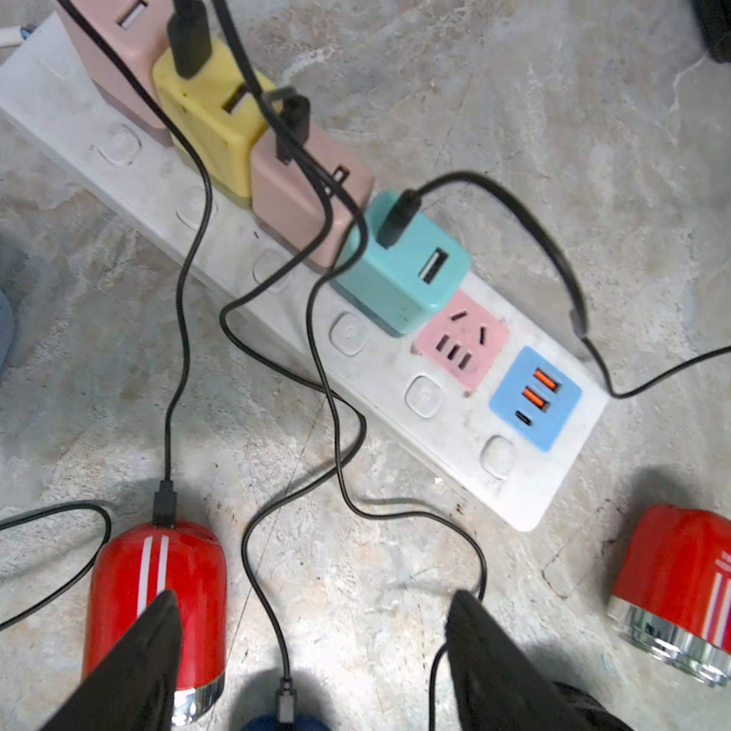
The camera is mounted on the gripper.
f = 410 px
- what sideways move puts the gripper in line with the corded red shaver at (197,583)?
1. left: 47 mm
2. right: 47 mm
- 1.
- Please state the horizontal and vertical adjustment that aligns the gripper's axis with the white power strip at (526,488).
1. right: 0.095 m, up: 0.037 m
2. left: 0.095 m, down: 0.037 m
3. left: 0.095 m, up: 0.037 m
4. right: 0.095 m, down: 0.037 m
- 4.
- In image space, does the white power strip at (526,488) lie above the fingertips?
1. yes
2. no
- 1.
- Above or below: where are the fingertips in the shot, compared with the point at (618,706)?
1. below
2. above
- 2.
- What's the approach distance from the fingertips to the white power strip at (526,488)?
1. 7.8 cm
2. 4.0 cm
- 1.
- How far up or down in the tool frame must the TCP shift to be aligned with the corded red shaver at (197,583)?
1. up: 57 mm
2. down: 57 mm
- 2.
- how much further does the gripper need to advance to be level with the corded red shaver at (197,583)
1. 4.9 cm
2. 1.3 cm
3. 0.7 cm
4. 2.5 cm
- 1.
